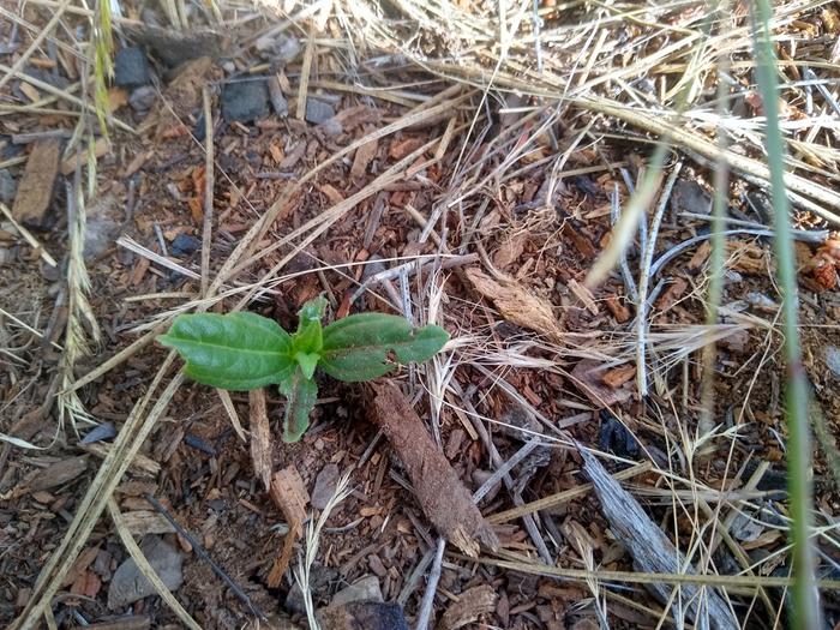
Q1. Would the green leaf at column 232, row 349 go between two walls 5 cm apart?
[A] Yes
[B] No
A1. [A] Yes

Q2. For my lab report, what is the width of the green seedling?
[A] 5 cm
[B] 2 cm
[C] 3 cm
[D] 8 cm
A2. [C] 3 cm

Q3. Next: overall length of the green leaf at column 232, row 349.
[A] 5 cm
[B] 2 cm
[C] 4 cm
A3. [C] 4 cm

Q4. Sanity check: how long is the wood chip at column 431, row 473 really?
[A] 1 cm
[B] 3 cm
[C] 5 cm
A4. [C] 5 cm

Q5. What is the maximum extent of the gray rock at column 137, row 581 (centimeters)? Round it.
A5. 2 cm

